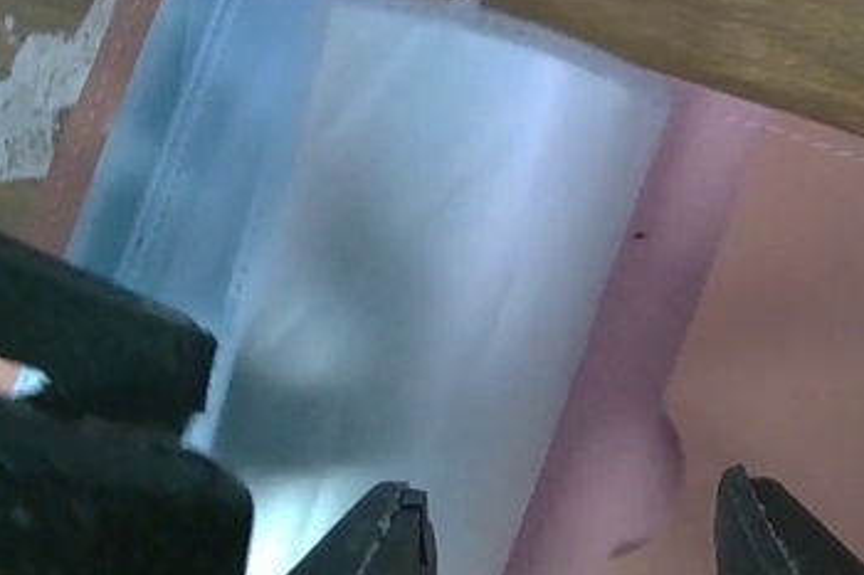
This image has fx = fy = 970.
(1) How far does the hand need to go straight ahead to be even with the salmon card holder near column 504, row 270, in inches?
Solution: about 1.0 inches
